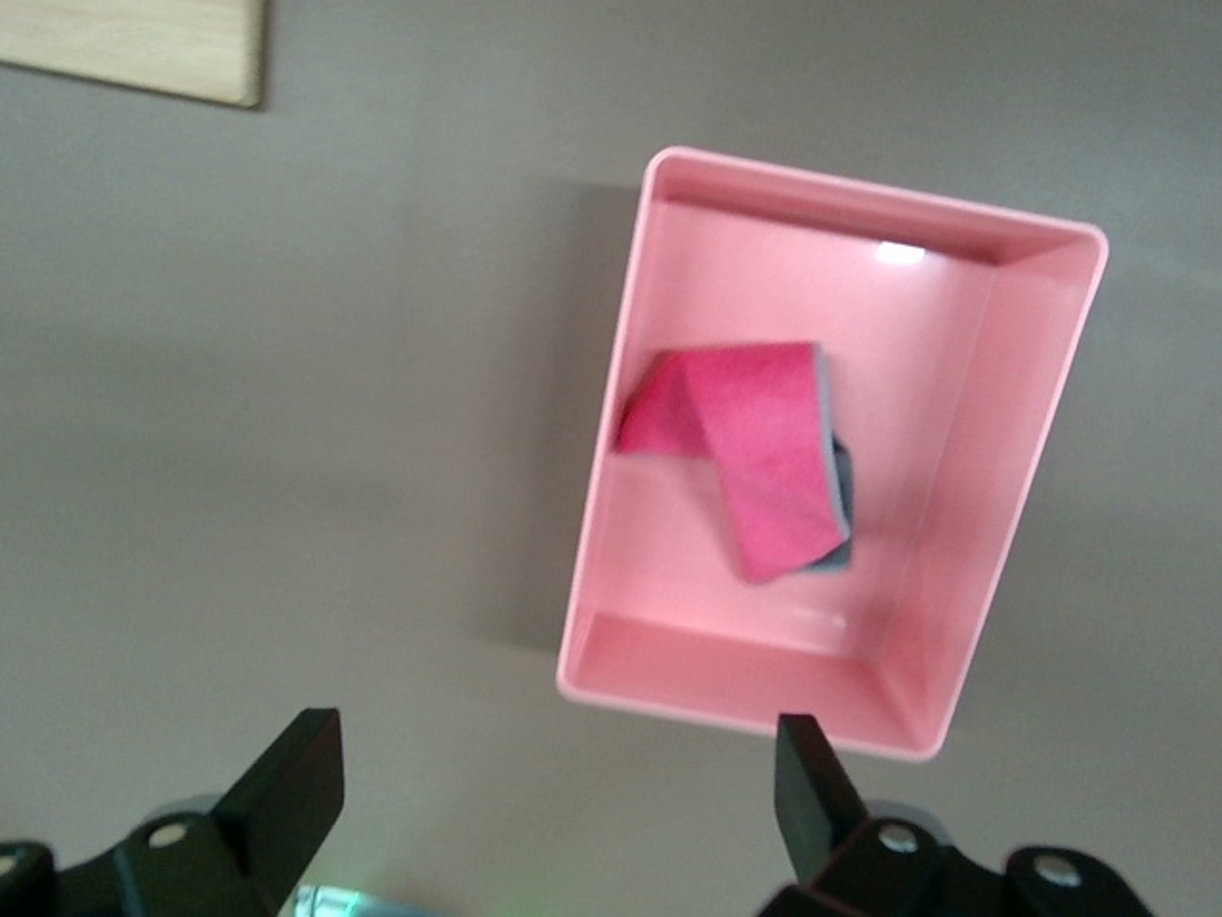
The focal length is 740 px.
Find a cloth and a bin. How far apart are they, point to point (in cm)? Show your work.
Cloth: pixel (755, 470), depth ≈ 45.8 cm
Bin: pixel (766, 681), depth ≈ 50.3 cm
Difference in the image plane ≈ 14.5 cm
Depth difference = 50.3 − 45.8 = 4.5 cm
Distance = √(difference in the image plane² + depth difference²) = √(14.5² + 4.5²) = 15.2 cm
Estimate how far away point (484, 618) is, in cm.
55.8
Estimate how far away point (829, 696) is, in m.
0.499
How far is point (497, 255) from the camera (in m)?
0.491
